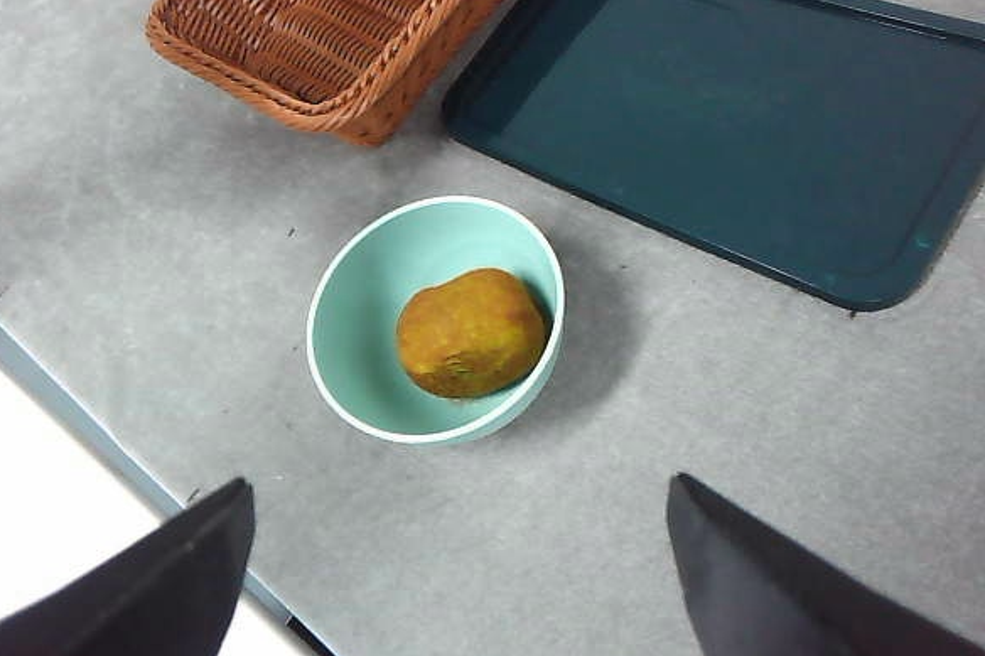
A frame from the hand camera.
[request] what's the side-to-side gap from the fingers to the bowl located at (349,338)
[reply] Left by 0.054 meters.
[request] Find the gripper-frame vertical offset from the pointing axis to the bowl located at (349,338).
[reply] Down by 0.070 meters.
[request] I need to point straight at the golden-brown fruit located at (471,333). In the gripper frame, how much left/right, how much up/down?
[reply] Right by 0.004 meters, down by 0.056 meters.
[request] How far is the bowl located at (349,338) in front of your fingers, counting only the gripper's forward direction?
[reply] 0.235 meters.
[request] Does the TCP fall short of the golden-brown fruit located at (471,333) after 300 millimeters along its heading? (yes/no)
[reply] No.
